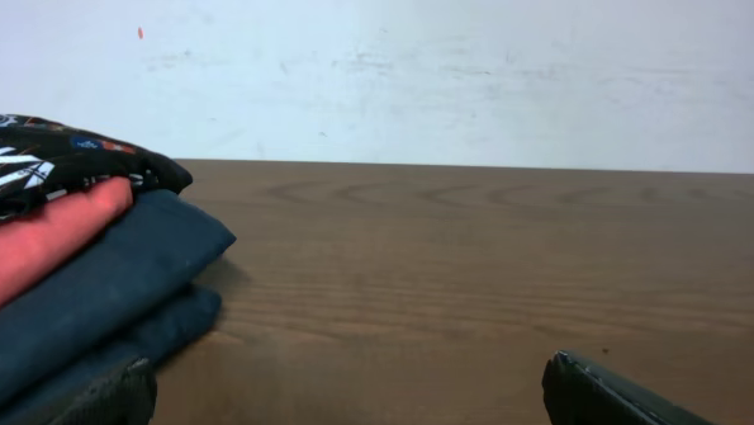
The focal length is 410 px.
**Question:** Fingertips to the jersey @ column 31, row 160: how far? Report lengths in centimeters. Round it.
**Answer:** 24 centimeters.

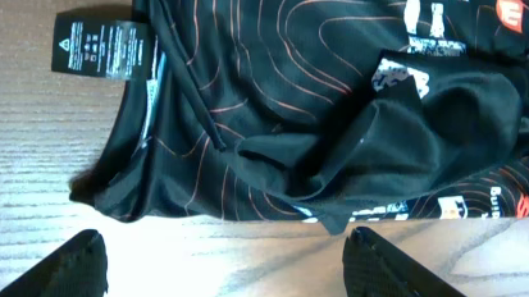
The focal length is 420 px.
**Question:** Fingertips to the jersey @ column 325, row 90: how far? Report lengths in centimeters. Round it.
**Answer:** 17 centimeters.

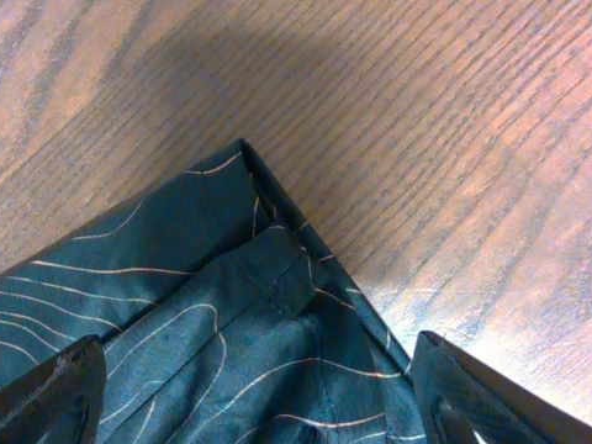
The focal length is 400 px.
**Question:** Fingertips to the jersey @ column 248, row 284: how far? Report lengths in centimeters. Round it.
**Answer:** 5 centimeters.

